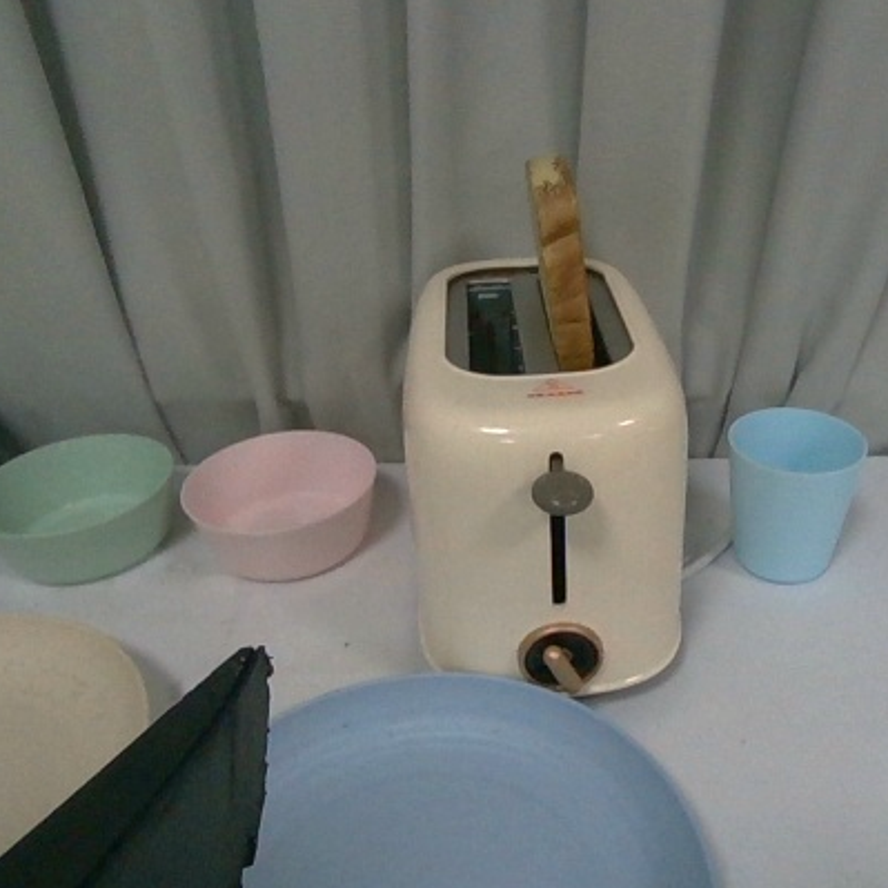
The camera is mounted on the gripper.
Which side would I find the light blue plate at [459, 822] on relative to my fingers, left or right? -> left
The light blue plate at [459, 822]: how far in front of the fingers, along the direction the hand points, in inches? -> 6.6
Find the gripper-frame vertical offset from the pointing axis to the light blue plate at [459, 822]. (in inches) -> down: 9.9
